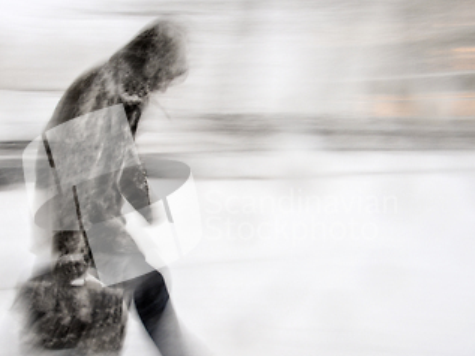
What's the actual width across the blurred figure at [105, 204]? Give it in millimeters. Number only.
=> 430
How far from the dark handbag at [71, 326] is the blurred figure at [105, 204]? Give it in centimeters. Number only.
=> 56.2
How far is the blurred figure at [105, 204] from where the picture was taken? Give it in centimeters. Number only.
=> 192.7
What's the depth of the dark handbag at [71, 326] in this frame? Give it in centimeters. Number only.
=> 202.4
